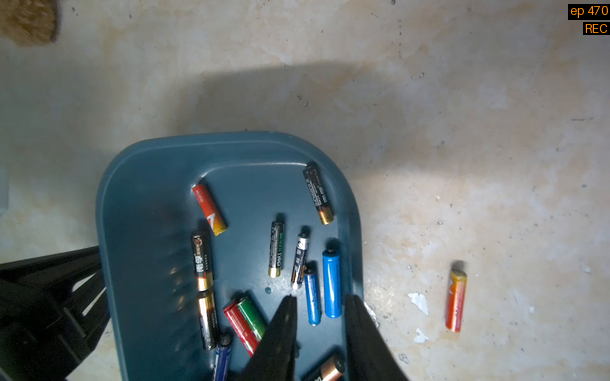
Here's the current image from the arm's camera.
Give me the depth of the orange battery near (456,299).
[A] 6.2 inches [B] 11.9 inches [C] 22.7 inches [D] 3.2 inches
[A]
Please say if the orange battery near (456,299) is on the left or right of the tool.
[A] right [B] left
[A]
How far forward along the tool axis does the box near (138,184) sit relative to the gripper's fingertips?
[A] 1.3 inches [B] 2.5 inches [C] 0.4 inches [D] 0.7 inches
[B]
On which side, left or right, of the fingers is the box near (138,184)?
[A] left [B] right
[A]
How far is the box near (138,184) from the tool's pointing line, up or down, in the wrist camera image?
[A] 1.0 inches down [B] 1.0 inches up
[B]
